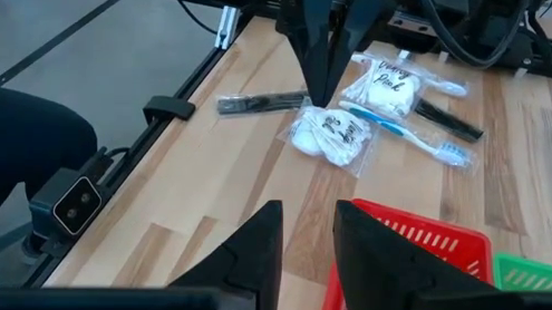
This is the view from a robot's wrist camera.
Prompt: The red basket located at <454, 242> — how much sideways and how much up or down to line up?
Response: 138 mm right; 118 mm down

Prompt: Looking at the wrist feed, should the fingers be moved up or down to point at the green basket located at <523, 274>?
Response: down

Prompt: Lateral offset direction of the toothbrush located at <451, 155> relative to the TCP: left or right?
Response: right

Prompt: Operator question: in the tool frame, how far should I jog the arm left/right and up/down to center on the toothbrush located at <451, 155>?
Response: 191 mm right; 92 mm down

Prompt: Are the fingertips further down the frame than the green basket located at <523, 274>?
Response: no

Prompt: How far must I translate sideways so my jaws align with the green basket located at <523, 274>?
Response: 181 mm right

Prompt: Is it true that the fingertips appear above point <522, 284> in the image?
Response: yes

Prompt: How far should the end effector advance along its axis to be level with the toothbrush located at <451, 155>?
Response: about 288 mm

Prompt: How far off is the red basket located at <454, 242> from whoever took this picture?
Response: about 296 mm

